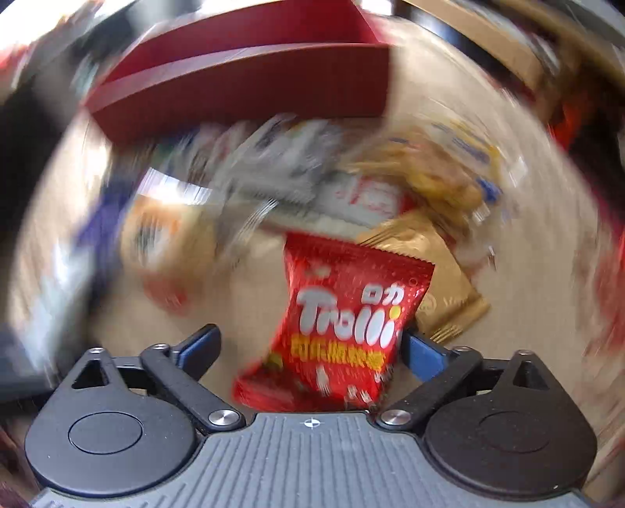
- Which one is more in the foreground, the spot at 331,254 or the spot at 177,161?
- The spot at 331,254
- Depth reading at the spot at 346,152? A rough figure will do.
- 8 inches
- What's the distance to the spot at 103,199 from the camera position? A rough figure will do.
- 8 inches
- Find the depth of the spot at 231,68. A rough figure will do.
- 6 inches
- the depth at the spot at 114,354? A rough figure will do.
- 6 inches
- How far is the spot at 231,68 located from the spot at 346,152? A rough figure will do.
- 4 inches
- From this vantage point, how far off is the spot at 253,241? A rough figure will do.
- 7 inches
- Please determine how far apart the spot at 331,254 and the spot at 253,241 are. A rough figure will do.
- 3 inches
